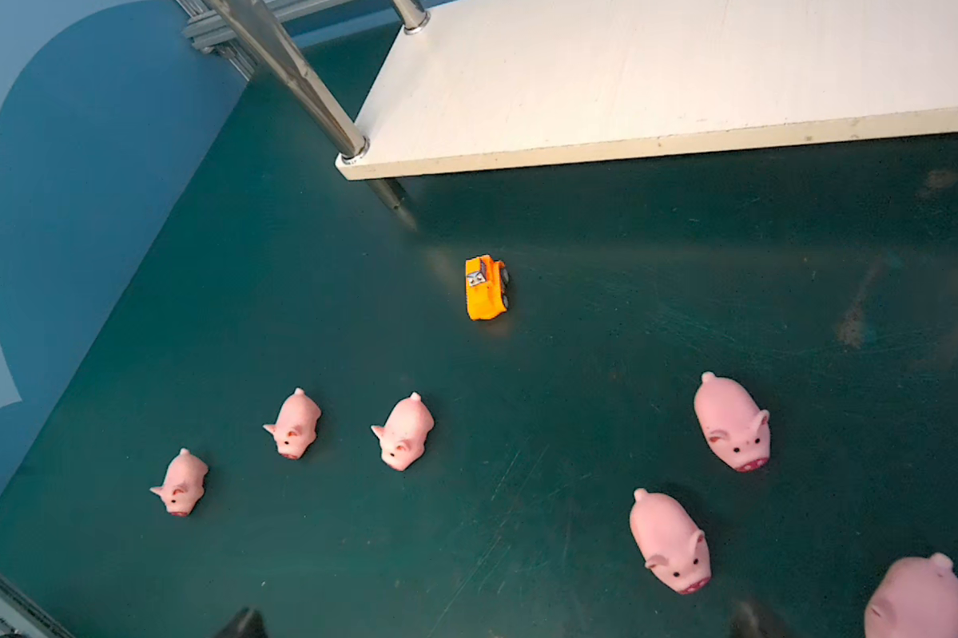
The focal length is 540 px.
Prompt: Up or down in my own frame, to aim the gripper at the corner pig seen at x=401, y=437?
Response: down

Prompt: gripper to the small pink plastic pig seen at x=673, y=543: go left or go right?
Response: right

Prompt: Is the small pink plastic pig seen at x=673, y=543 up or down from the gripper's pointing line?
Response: down

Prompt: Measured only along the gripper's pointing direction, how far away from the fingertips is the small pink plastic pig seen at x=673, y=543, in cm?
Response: approx. 13.3 cm

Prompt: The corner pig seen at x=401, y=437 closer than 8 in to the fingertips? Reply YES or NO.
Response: NO

